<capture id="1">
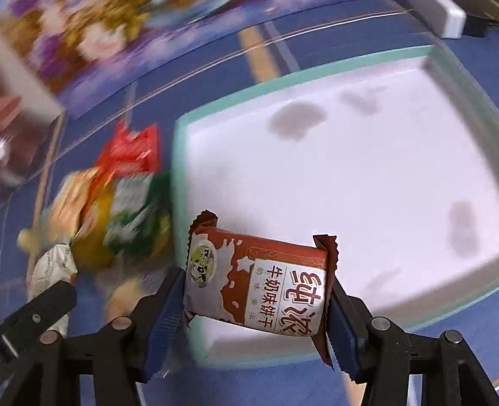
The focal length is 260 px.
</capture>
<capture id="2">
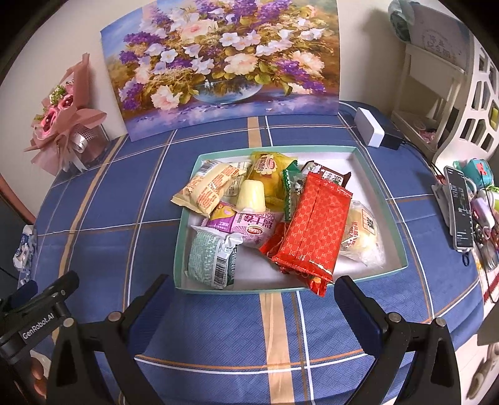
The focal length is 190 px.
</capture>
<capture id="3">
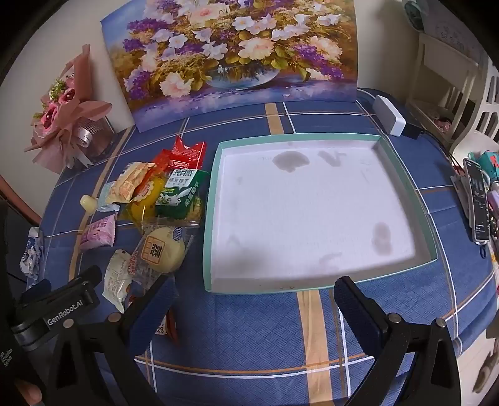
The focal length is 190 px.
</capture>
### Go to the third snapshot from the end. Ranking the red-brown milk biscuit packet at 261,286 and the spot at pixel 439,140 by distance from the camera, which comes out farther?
the spot at pixel 439,140

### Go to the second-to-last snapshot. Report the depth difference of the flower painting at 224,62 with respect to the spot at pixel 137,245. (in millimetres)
~59 mm

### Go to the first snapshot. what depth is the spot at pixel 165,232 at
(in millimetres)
~230 mm

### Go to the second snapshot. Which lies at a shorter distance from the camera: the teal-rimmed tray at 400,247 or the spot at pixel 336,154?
the teal-rimmed tray at 400,247

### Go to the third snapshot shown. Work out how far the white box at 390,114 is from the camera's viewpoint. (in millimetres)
~282 mm

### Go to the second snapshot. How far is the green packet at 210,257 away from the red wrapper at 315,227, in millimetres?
~115 mm

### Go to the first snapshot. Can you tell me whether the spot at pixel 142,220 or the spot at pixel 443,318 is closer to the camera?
the spot at pixel 443,318

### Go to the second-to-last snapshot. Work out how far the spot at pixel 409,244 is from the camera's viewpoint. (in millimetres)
~222 mm

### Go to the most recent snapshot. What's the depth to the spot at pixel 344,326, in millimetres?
~173 mm

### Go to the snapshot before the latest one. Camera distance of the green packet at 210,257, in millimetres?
~205 mm

